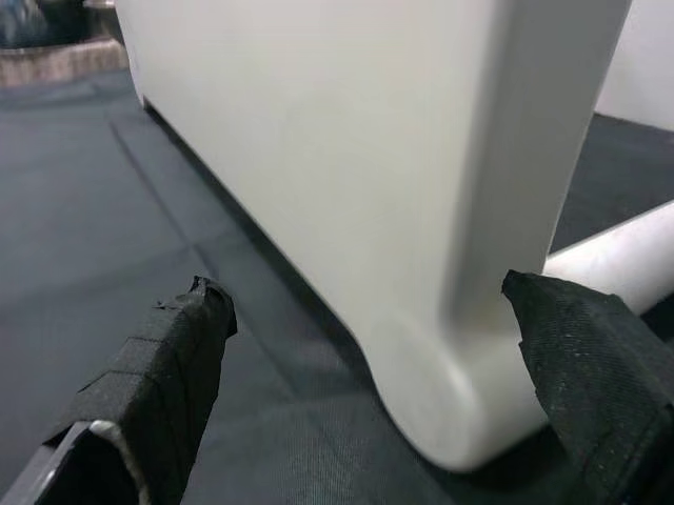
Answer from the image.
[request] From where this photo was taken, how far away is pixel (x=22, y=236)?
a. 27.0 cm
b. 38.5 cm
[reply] a
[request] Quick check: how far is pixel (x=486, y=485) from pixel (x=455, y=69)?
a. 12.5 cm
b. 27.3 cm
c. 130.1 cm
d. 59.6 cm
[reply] a
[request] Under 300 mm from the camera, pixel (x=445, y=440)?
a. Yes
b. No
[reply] a
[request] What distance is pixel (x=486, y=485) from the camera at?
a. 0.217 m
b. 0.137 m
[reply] b
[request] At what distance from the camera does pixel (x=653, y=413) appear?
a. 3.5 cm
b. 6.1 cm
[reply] b
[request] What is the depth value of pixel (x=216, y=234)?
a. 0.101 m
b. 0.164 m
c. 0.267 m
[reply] c
